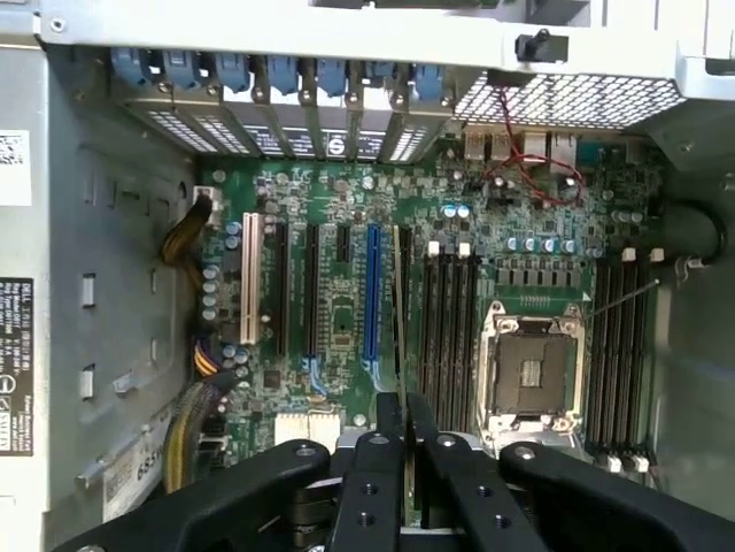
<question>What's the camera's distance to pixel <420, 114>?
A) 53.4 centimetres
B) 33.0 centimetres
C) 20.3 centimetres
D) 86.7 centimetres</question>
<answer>C)</answer>
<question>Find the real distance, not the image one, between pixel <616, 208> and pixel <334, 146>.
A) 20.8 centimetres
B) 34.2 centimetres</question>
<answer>A)</answer>
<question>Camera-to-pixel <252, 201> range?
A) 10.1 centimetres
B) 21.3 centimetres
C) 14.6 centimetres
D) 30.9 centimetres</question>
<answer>D)</answer>
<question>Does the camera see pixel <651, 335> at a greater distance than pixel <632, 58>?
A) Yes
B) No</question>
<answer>A)</answer>
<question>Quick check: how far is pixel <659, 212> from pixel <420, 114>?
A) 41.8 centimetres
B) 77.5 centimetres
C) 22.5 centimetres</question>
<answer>C)</answer>
